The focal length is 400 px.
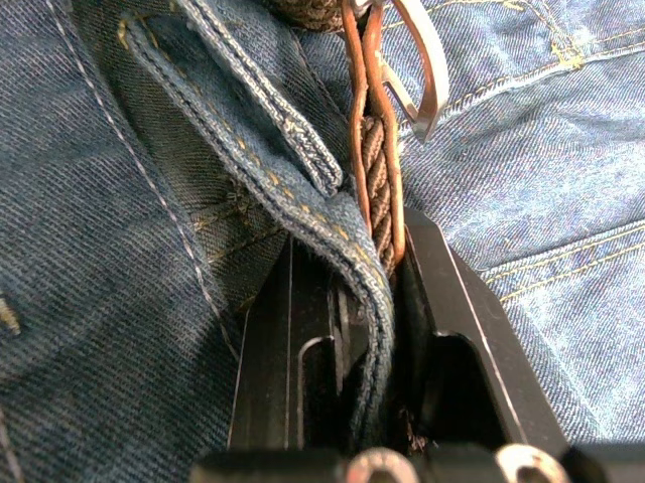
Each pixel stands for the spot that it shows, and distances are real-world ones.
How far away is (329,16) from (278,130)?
5.1cm

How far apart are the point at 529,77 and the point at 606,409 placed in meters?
0.103

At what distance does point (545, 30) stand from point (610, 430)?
0.438 ft

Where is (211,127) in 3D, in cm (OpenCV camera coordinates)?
(-1.9, -1.9, 6.9)

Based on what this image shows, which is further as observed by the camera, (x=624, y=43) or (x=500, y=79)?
(x=624, y=43)

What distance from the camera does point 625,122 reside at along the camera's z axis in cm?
14.1

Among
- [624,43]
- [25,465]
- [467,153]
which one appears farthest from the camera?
[624,43]

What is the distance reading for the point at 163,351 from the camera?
0.243ft

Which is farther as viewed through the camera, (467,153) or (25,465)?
(467,153)

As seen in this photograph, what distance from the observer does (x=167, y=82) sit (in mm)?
72

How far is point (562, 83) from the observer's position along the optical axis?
0.448 feet

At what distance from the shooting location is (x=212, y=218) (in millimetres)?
89

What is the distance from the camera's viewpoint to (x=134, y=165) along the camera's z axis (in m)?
0.086

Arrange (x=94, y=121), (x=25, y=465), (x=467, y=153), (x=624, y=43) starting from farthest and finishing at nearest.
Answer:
1. (x=624, y=43)
2. (x=467, y=153)
3. (x=94, y=121)
4. (x=25, y=465)

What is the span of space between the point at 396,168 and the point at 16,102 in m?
0.079

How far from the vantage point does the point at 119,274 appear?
7.6cm

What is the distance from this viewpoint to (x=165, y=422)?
0.071m

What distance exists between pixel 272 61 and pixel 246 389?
77 mm

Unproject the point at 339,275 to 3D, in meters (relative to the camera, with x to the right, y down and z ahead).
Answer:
(0.003, 0.006, 0.068)

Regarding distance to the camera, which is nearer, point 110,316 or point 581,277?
point 110,316

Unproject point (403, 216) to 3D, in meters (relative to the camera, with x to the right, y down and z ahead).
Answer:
(0.015, -0.004, 0.072)

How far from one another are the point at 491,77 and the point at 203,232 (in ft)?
0.324

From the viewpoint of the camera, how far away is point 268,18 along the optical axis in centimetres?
10.3
